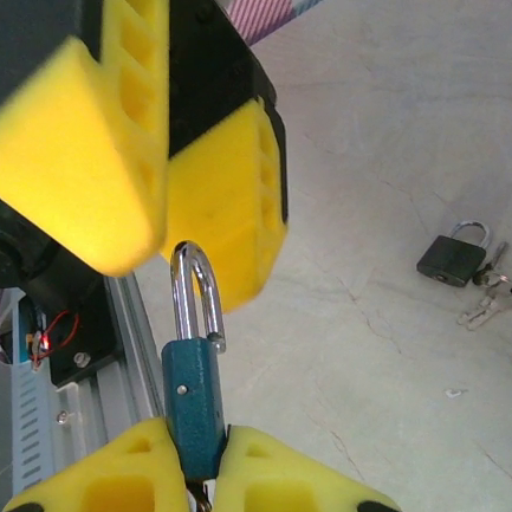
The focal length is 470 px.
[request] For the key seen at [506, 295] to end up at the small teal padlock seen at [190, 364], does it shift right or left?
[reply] left
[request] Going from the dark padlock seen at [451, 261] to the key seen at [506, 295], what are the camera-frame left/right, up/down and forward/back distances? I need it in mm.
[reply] right by 25 / down by 21 / back by 17
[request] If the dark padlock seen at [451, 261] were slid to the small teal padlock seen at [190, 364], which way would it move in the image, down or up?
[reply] down
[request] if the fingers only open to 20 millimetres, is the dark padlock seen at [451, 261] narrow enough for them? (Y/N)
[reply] N
